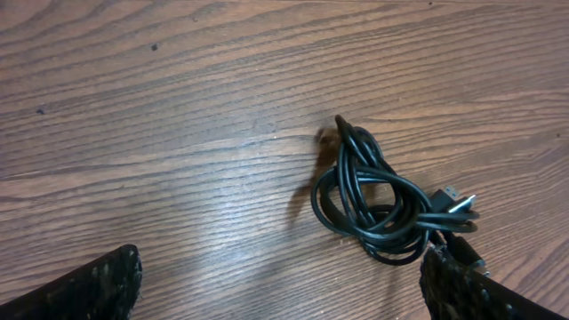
Relative to the camera, the surface at [440, 76] sits at a depth of 30.0 centimeters.
The distance from the camera to the surface at [110, 248] is 17.2 centimeters.
The range from the camera to the surface at [184, 57] is 21.6 centimeters.
The depth of the surface at [460, 142] is 28.6 centimeters.
The surface at [470, 80] sits 31.5 centimeters from the camera.
The surface at [349, 188] sits 19.4 centimeters from the camera.
